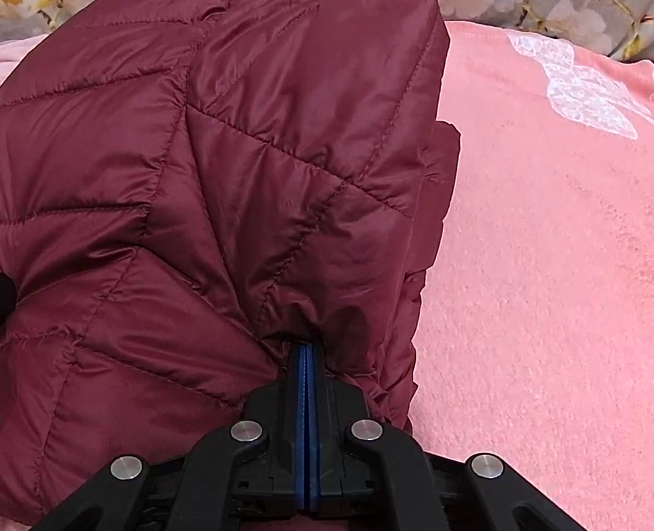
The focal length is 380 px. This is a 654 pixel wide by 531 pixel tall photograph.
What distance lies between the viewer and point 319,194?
0.101m

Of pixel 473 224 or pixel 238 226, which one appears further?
pixel 473 224

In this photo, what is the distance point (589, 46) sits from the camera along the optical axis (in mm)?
435

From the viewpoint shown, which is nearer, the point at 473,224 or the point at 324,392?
the point at 324,392

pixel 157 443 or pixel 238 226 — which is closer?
pixel 157 443

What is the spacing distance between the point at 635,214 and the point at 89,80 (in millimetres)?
317

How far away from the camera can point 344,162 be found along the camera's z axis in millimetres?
101

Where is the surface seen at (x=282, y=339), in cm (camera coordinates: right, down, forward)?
(-1.3, 2.1, 11.0)

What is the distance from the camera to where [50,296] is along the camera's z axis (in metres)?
0.102

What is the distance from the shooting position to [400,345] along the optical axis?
0.379 ft

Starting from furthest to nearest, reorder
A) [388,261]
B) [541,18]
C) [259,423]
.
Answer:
1. [541,18]
2. [388,261]
3. [259,423]

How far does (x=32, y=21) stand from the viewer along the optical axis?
16.07 inches

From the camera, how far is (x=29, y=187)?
0.108 meters

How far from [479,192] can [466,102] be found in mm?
131

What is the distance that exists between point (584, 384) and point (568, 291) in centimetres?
5.0

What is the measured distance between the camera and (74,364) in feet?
0.287

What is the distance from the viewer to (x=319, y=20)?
0.121m

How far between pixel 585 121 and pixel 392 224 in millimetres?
323

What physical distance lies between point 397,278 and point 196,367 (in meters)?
0.061

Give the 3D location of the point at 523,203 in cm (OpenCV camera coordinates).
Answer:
(11.6, -3.6, 20.3)

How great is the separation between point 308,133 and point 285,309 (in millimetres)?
49

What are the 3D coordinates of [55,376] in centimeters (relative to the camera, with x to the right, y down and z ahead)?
(-7.6, 3.2, 8.5)

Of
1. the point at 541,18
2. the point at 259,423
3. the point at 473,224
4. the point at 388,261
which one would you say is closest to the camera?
the point at 259,423
